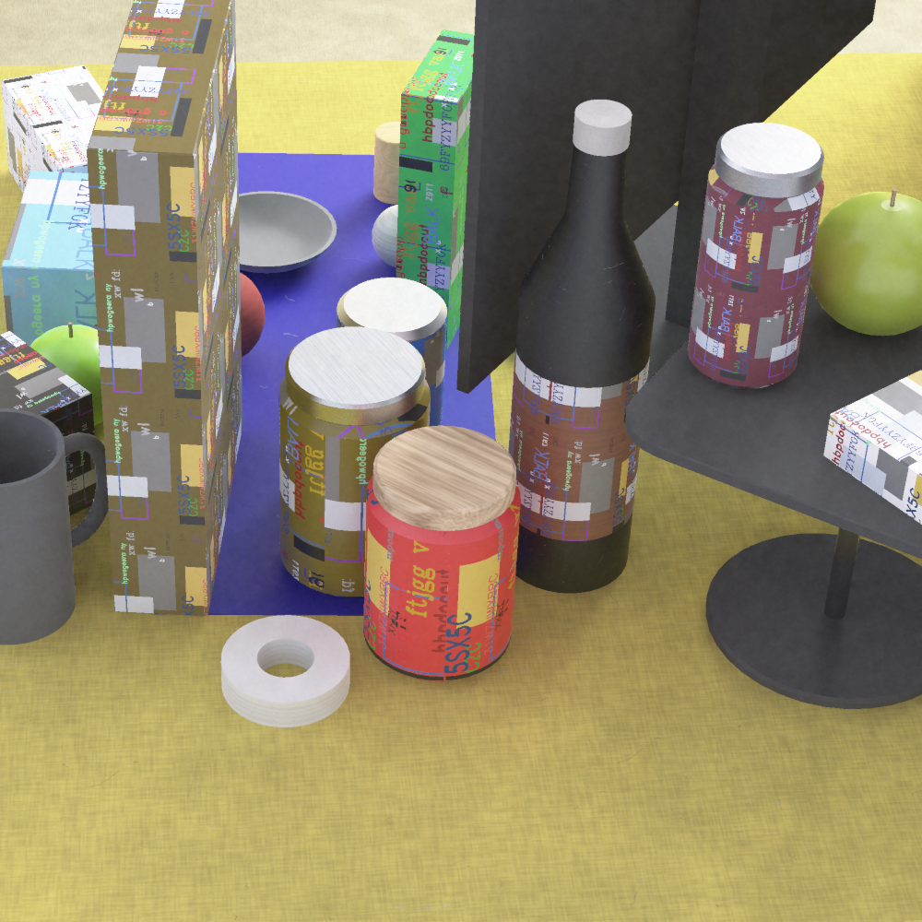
what depth is the jar seen at (340, 445) at
1.34 metres
What's the range from the camera to the box seen at (436, 171)?
1.53 metres
distance camera the bottle seen at (581, 372)
1.33 metres
What's the camera depth reading for point (657, 535)?
1.47 metres
